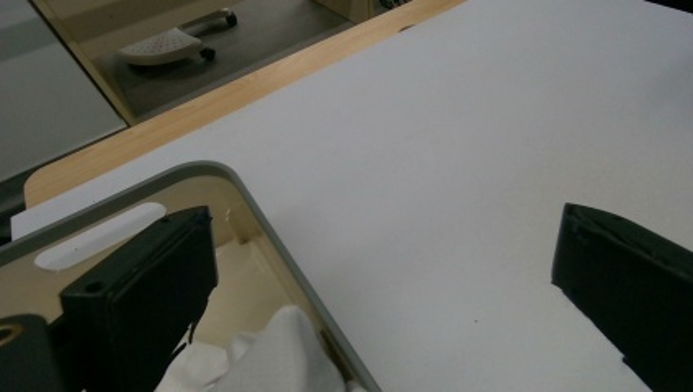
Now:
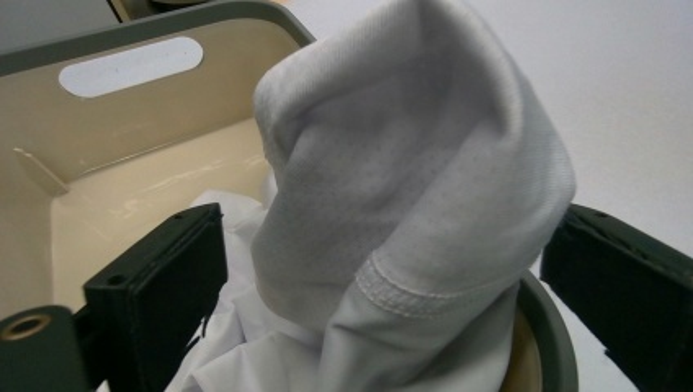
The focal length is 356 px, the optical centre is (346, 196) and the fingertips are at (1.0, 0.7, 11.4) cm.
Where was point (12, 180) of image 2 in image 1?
out of view
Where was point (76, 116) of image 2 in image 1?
[53, 286]
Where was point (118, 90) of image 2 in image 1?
[86, 259]
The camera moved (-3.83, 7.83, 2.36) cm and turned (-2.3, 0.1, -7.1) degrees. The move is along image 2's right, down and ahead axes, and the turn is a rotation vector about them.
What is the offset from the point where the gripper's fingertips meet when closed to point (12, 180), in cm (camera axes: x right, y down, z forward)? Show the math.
Same point in image 1: out of view, so can't triangulate
Depth ≈ 20.7 cm
Right of the camera ≈ -19.7 cm
Down from the camera ≈ -0.9 cm
Offset = (right, down, depth) - fingertips = (-19.7, -0.9, 20.7) - (1.0, 0.7, 11.4) = (-20.7, -1.6, 9.3) cm
Between the fingers? no
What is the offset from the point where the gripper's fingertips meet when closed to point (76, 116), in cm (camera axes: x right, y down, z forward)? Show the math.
Same point in image 1: (53, 286)
Lens distortion: small
With the camera's turn undone = (53, 286) rotated by (2.3, -0.1, 7.1) degrees = (46, 235)
Shift in y = 235 - 116 = 119 px
Pixels from centre = 235 - 196 = 39 px
Depth = (focal length × move down - pixels from centre × move ahead) / shift = (356 × 7.83 - 39 × 2.36) / 119 = (2787.48 - 92.04) / 119 = 2695.44 / 119 = 22.7 cm
Right of the camera ≈ -17.5 cm
Down from the camera ≈ -5.1 cm
Offset = (right, down, depth) - fingertips = (-17.5, -5.1, 22.7) - (1.0, 0.7, 11.4) = (-18.5, -5.8, 11.3) cm
Between the fingers? no
